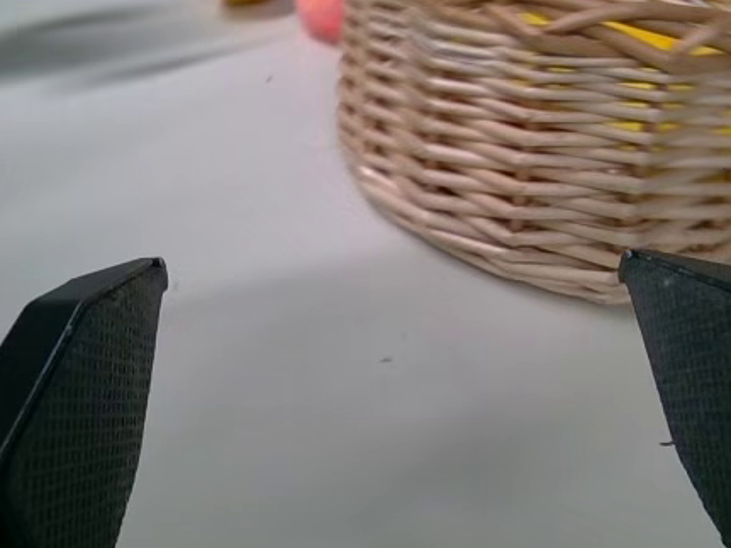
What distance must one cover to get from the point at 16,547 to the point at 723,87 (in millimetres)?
193

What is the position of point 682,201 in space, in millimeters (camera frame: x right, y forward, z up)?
(96, 205, 22)

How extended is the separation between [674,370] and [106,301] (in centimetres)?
7.3

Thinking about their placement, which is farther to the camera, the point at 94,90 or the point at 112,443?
the point at 94,90

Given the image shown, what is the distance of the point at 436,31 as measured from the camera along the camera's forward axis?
7.86 inches

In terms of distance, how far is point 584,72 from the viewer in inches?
7.26

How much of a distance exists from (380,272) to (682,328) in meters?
0.15

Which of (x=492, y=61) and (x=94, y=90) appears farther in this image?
(x=94, y=90)

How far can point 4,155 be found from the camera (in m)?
0.28

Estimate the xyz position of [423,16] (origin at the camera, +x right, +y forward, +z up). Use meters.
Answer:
(0.018, 0.203, 0.079)

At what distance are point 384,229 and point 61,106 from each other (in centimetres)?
18.4

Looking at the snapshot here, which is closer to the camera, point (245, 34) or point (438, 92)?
point (438, 92)

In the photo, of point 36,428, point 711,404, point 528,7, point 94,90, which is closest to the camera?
point 36,428

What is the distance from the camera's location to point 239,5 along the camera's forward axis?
0.46 meters

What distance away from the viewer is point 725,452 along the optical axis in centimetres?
7.9

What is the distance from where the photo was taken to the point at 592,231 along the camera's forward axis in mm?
213

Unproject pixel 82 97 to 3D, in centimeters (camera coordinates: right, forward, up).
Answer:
(-14.5, 33.1, 9.0)

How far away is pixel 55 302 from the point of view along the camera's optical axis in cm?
7.2

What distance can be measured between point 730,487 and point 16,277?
220mm

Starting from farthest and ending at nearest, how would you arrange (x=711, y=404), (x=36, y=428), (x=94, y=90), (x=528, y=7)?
(x=94, y=90) → (x=528, y=7) → (x=711, y=404) → (x=36, y=428)

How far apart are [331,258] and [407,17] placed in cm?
8.6

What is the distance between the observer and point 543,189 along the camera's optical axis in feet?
0.68

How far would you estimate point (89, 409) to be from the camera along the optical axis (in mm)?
70
